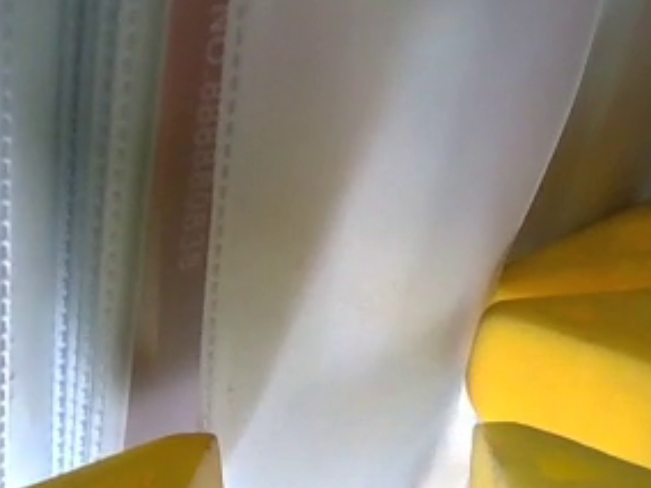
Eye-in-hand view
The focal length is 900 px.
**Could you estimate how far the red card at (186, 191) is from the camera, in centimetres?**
Looks like 9.4 centimetres.

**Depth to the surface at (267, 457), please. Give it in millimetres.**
123 millimetres, roughly.

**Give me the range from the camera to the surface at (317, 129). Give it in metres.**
I'd say 0.099 metres.

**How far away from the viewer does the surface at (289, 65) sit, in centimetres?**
Maybe 9.3 centimetres.

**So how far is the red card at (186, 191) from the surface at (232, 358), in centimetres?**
They're about 2.6 centimetres apart.

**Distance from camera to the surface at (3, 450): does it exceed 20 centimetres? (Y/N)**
N

